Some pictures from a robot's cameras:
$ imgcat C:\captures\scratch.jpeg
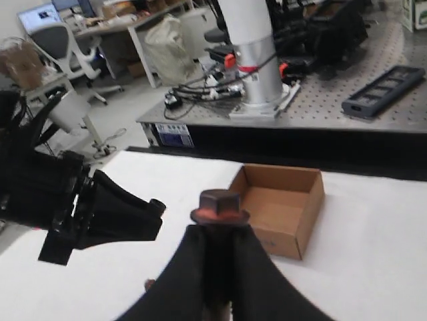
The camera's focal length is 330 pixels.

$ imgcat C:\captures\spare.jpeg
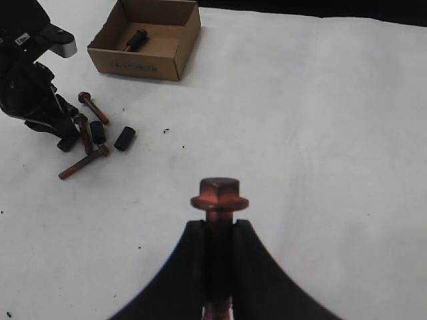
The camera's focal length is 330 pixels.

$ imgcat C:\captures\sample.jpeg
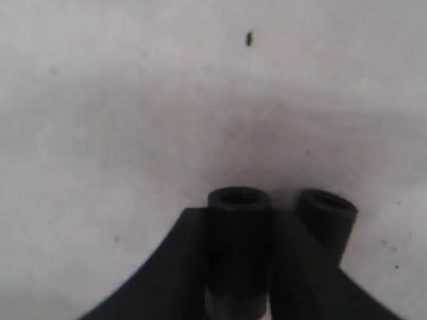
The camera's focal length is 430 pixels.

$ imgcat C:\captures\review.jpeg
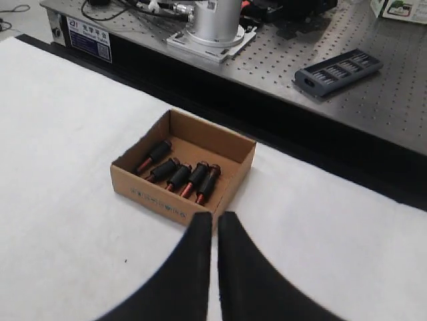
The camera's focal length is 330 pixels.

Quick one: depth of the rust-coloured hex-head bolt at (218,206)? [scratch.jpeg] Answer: 10.2 centimetres.
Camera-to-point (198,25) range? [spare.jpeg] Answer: 59.7 centimetres.
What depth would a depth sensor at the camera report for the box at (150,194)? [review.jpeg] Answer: 41.1 centimetres.
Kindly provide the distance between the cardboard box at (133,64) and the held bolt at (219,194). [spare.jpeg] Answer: 47.1 centimetres.
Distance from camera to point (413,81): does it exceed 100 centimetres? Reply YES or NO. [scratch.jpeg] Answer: NO.
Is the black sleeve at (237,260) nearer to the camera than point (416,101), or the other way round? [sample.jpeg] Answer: The black sleeve at (237,260).
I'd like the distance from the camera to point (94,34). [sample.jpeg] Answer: 12.1 centimetres.
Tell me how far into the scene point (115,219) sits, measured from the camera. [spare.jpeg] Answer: 41.5 centimetres.
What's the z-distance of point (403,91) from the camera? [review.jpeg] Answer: 58.8 centimetres.
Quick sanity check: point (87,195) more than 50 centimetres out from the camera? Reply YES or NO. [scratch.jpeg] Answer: NO.
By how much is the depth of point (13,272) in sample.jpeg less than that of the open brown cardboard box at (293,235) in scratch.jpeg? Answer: 31.8 centimetres.
